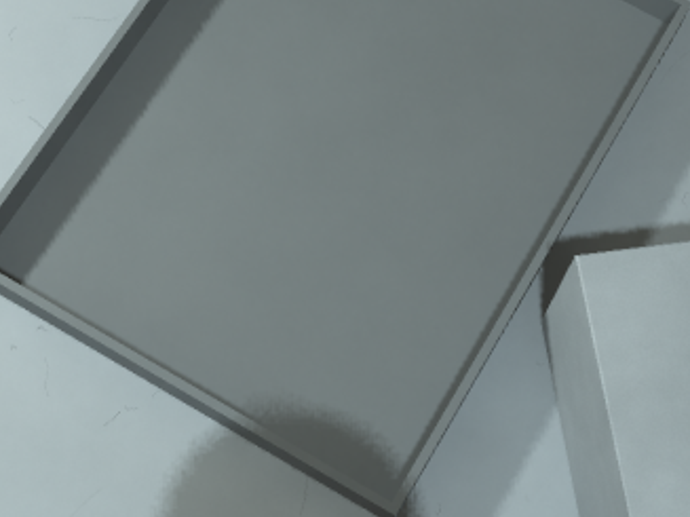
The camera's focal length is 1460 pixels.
Distance (pixel (414, 47), the tray @ (328, 152)) (cm):
6.7
Distance (pixel (79, 321), pixel (243, 273)) (cm):
7.6
Distance (pixel (397, 492), pixel (178, 93)) (cm):
21.1
